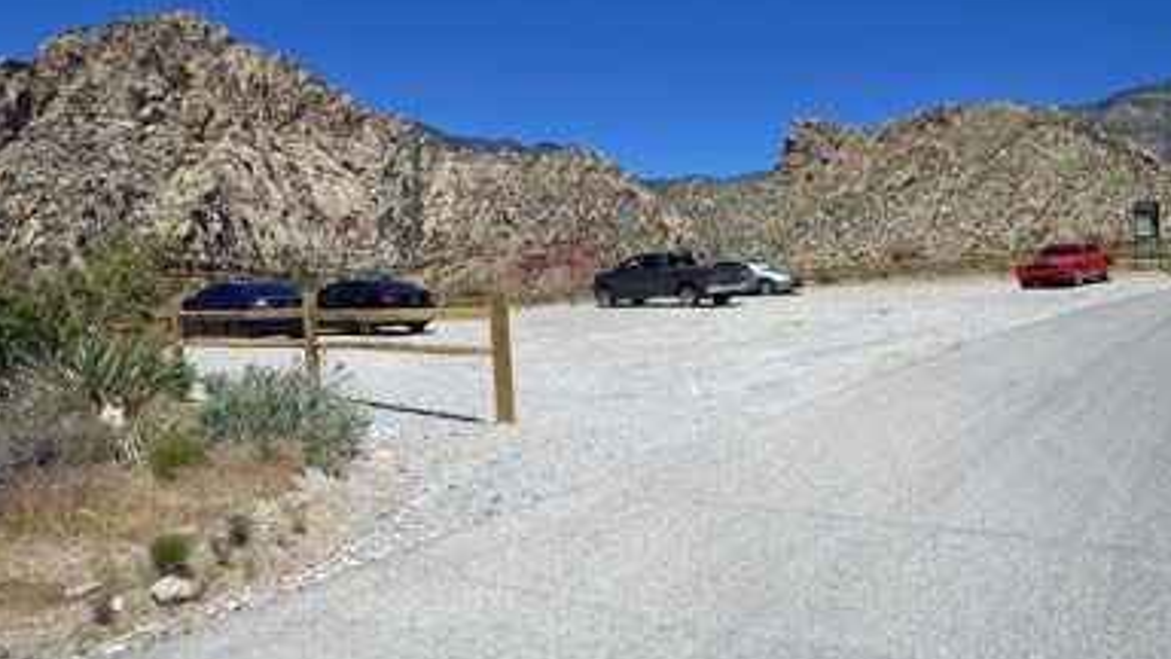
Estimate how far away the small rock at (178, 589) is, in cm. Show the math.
Opposite edges: (150, 592), (200, 586)
True size ~ 26.1 cm
Size in the image = sqrt((200 - 150)**2 + (592 - 586)**2) = 50 px
Focal length ~ 940 px
Depth = focal length * true size / size in the image = 940 * 26.1 / 50 = 490.7 cm
